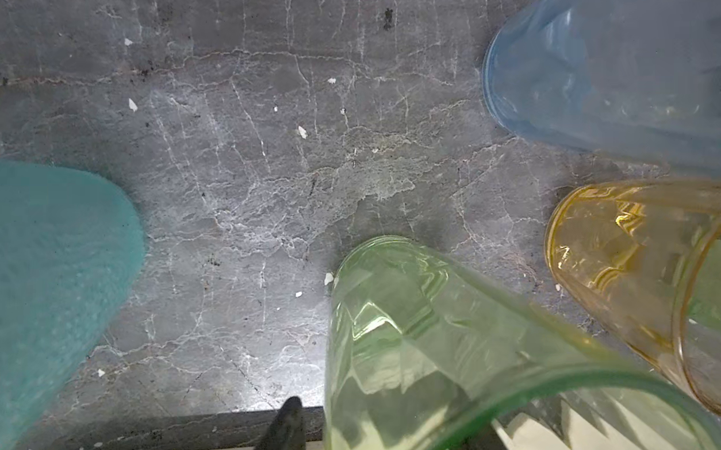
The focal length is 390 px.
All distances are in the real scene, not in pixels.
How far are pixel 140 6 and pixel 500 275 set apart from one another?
8.26 inches

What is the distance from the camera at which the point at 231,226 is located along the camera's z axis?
0.185m

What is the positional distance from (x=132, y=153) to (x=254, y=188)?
2.08 inches

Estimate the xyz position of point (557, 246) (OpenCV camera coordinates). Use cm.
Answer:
(10.6, 1.0, 20.2)

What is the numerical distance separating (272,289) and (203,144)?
0.235ft

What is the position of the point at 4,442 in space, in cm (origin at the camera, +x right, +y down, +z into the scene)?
(-7.5, 4.3, 8.8)

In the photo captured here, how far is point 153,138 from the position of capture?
0.173m

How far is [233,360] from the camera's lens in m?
0.198

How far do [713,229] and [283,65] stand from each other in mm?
174

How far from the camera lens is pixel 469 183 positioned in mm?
200

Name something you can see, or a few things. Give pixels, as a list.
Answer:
- amber tumbler (693, 291)

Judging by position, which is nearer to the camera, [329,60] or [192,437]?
[329,60]

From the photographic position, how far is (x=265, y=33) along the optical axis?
0.171m

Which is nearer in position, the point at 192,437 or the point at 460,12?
the point at 460,12

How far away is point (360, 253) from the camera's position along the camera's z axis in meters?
0.193

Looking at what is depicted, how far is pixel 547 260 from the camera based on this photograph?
0.707ft

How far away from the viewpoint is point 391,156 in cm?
19.1

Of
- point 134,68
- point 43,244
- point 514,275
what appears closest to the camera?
point 43,244
